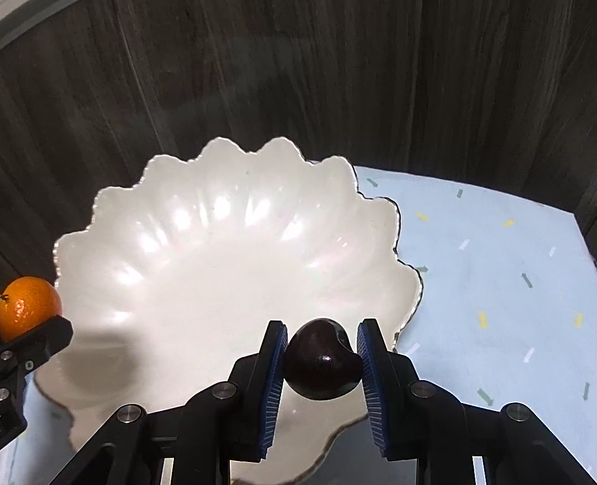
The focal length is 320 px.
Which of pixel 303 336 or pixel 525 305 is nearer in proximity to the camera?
pixel 303 336

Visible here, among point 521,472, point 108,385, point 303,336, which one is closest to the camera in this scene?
point 521,472

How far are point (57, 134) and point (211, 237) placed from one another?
30.9cm

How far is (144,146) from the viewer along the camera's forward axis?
0.42 meters

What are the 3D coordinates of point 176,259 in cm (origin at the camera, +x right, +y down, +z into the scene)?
(-11.4, 1.6, 28.4)

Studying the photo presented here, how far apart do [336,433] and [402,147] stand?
0.58m

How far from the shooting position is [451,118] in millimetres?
454

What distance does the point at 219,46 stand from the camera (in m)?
0.36

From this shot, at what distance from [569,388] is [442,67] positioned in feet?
1.54

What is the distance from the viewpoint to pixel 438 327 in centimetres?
21.8

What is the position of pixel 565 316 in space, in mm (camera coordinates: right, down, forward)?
(223, 62, 195)

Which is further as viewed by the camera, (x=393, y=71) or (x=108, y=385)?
(x=393, y=71)

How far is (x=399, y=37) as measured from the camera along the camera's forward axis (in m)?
0.43

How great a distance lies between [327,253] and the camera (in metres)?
0.26

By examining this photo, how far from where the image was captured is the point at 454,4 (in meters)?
0.32

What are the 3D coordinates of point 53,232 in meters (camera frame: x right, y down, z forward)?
(-0.432, -0.019, 0.444)

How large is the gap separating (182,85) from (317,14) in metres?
0.21

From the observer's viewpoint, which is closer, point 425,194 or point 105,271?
point 105,271

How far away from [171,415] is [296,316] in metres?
0.17

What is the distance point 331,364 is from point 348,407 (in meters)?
0.07

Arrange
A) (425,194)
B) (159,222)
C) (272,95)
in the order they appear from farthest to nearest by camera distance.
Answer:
(272,95)
(425,194)
(159,222)

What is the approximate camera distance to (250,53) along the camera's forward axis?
384 mm

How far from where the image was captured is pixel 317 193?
26.4 cm
